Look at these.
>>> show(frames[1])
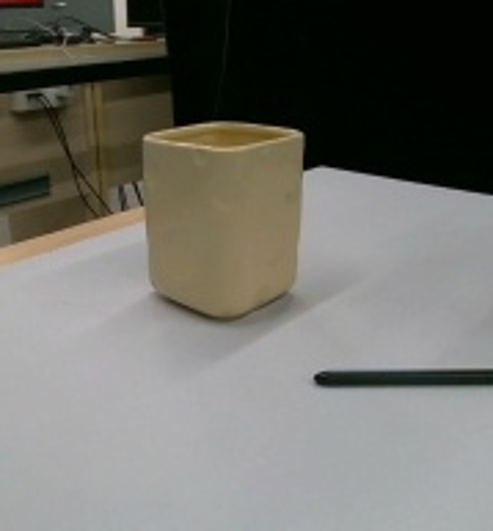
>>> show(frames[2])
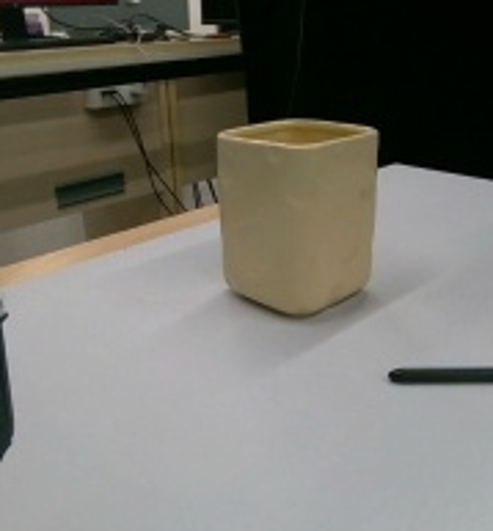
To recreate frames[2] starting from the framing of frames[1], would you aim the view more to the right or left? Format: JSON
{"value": "left"}
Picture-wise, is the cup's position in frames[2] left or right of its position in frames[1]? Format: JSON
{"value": "right"}
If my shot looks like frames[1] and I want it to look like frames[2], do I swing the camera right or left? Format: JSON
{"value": "left"}
